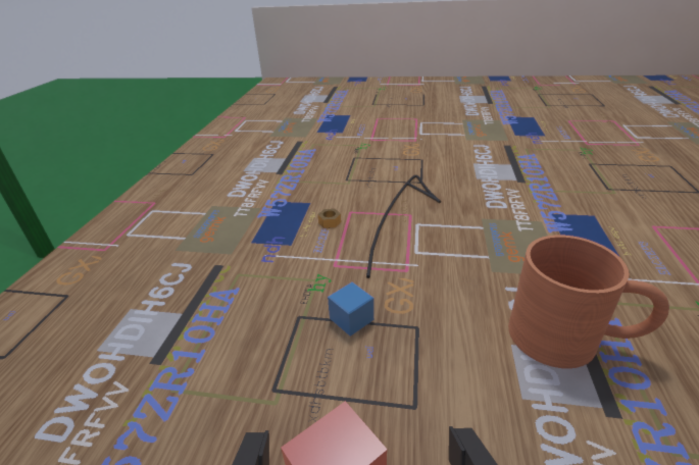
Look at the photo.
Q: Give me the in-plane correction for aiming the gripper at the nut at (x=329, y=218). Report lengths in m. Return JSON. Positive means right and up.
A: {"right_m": -0.012, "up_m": 0.063}
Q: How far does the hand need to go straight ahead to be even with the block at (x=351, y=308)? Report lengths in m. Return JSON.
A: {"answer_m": 0.221}
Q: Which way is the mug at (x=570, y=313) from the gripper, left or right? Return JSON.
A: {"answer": "right"}
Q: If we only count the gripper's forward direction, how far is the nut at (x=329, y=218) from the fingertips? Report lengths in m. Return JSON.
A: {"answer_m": 0.383}
